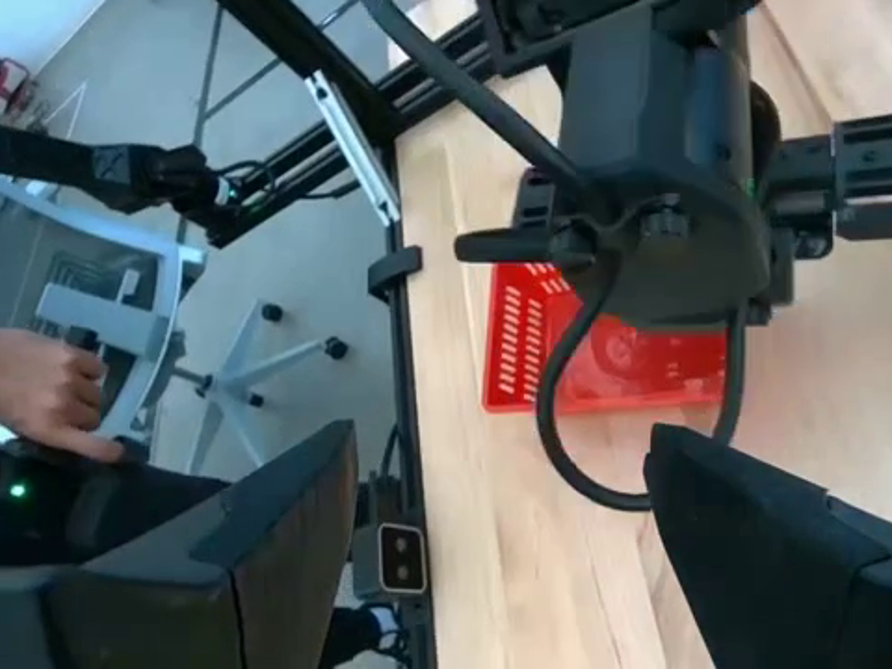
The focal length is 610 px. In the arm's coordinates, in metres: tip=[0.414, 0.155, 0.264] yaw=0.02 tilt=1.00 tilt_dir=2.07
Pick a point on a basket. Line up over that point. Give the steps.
Basket: pixel (608, 354)
Spot straight below the gripper: (781, 579)
Error right in the image ≈ -0.071 m
Error up in the image ≈ 0.143 m
Image right, in the arm's axes = (cos(yaw), sin(yaw)) = (cos(0.02), sin(0.02)) = (1.000, 0.020)
Image up, in the arm's axes = (-sin(yaw), cos(yaw)) = (-0.020, 1.000)
Move = error right × image right + error up × image up = -0.071 × (1.000, 0.020) + 0.143 × (-0.020, 1.000) = (-0.074, 0.142) m
New position = tip + move = (0.414, 0.155) + (-0.074, 0.142) = (0.340, 0.297) m
Length of the move = √((-0.074)² + 0.142²) = 0.160 m
Lined up before moving (within 0.02 m)? 0.160 ≥ 0.02, so no
